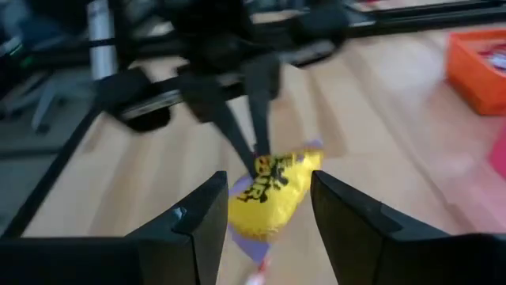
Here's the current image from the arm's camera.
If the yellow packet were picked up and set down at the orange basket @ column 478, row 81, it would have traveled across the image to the right.
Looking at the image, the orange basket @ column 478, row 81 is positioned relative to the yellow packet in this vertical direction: up.
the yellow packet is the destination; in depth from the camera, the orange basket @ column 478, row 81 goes closer
